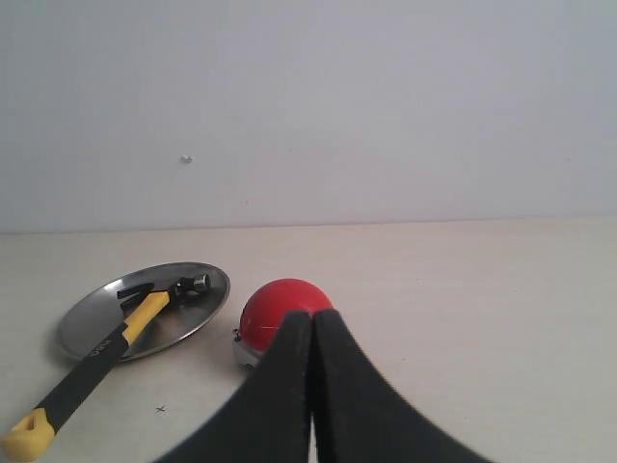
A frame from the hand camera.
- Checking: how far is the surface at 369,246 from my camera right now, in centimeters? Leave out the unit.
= 67.4
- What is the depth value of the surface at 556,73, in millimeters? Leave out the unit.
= 585
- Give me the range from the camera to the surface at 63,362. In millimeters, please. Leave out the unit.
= 534
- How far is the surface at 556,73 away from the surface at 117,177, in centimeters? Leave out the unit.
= 71.4
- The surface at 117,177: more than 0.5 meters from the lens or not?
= yep
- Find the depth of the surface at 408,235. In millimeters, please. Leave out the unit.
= 687
